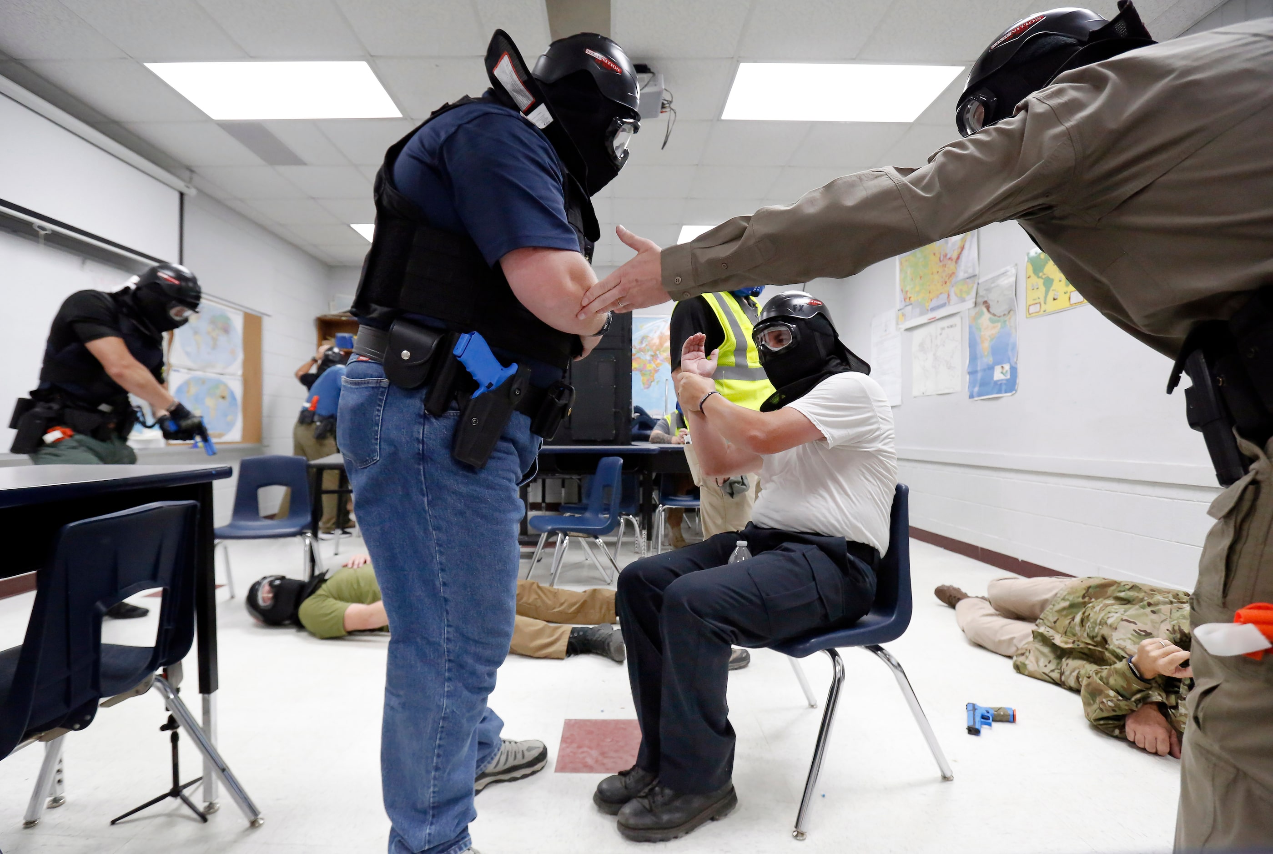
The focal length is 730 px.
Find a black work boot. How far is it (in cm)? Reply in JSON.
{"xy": [672, 813], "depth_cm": 150.5}
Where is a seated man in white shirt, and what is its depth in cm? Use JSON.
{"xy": [781, 574], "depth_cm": 153.8}
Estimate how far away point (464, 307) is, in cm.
118.4
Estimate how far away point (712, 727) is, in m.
1.524
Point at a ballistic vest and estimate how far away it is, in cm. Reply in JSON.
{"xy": [459, 268], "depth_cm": 118.2}
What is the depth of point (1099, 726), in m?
2.000
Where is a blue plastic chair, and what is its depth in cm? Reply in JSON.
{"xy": [867, 636], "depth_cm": 158.6}
